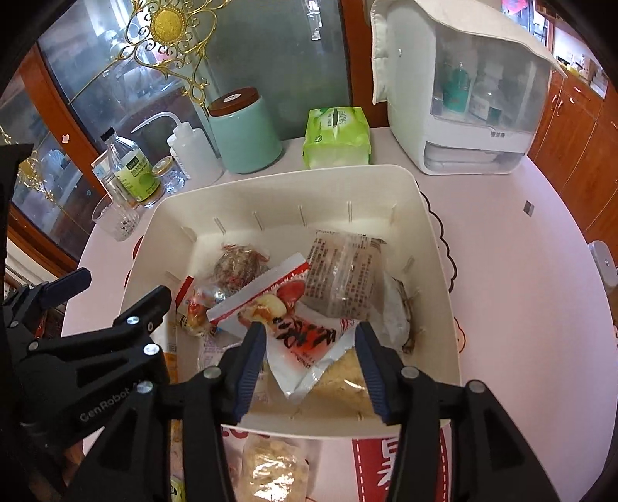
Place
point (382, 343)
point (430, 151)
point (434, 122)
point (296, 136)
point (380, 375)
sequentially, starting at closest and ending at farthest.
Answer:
point (380, 375)
point (382, 343)
point (434, 122)
point (430, 151)
point (296, 136)

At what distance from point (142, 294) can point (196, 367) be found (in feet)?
0.35

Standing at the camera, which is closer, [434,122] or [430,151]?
[434,122]

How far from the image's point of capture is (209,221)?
1.004 ft

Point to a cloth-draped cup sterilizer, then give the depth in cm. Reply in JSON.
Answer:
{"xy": [464, 100], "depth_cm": 21.9}

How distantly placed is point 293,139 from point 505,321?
0.47 meters

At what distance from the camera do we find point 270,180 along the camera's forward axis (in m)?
0.25

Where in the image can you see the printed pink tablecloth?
(522, 290)

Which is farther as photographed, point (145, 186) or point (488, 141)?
point (145, 186)

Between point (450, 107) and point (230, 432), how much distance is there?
50.2 cm

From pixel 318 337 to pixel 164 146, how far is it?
1.676 ft

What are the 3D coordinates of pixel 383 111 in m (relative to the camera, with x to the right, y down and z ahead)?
(0.150, -0.314, 0.387)

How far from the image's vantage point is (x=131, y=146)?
31.4 centimetres

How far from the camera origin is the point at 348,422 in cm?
16.0

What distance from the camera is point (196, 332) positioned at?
0.776ft

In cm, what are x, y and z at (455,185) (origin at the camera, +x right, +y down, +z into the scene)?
(23.4, -12.8, 31.1)

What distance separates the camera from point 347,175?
238mm

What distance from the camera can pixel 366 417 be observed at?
174 millimetres

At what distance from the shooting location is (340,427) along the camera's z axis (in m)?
0.14
